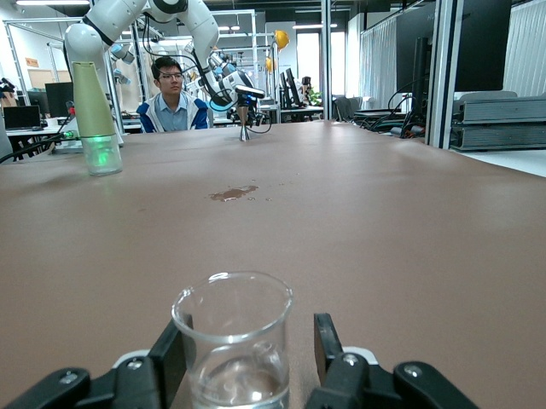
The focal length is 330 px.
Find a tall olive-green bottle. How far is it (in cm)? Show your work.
Pixel: (94, 115)
Edges: (77, 121), (110, 114)
Size in pixels = sqrt((110 - 77)**2 + (121 - 114)**2) = 34 px
Real size ~ 6.7 cm
Distance = focal length * real size / size in pixels = 330 * 6.7 / 34 = 65.0 cm
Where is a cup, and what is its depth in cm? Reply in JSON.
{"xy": [230, 317], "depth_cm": 16.8}
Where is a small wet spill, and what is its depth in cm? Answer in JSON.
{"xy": [234, 193], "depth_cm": 52.3}
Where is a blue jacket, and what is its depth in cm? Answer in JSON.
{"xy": [198, 115], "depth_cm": 228.2}
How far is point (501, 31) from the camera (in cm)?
99.0
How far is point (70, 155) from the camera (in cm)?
109.2
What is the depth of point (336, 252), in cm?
30.5
